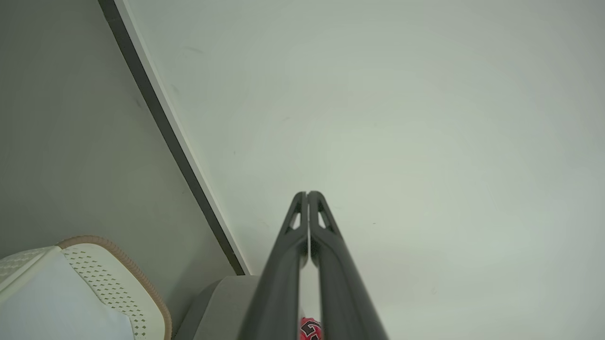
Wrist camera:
### Quick one: depth of pixel x=57, y=235 (cm)? Tell me briefly.
Roughly 39.5 centimeters from the viewpoint.

### what's the real distance pixel x=456, y=303 to pixel x=288, y=134
Answer in cm. Tell me briefly.
They're about 105.6 centimeters apart.

### Pixel x=47, y=195 and pixel x=288, y=134: which of them is farther from the lens? Tell me briefly.
Looks like pixel x=288, y=134.

### Looking at this photo, would you say pixel x=162, y=43 is nearer to the camera than pixel x=456, y=303?
yes

### From the camera, how far is pixel x=355, y=41 (cm)? Tell me briefly.
Maybe 52.8 centimeters.

